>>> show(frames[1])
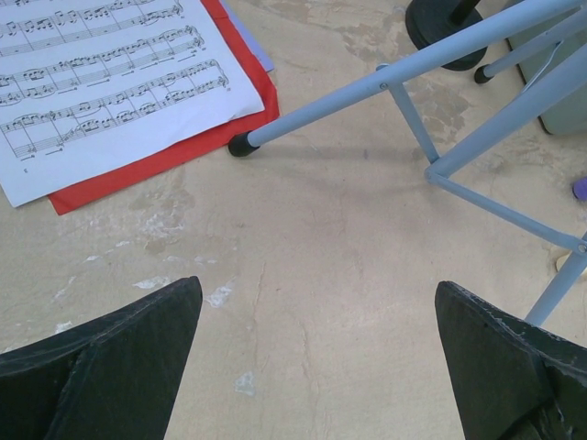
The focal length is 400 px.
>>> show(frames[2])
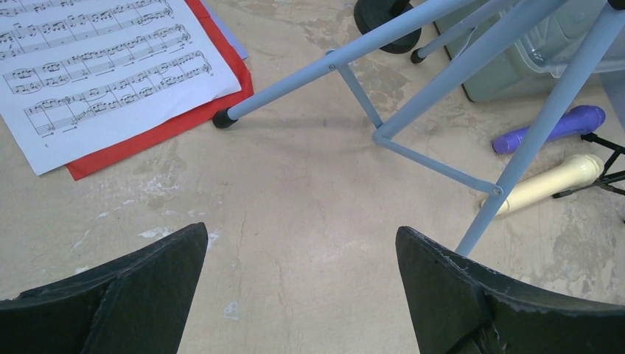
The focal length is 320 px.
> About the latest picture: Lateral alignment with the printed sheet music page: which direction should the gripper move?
left
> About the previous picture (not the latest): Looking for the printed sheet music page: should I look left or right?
left
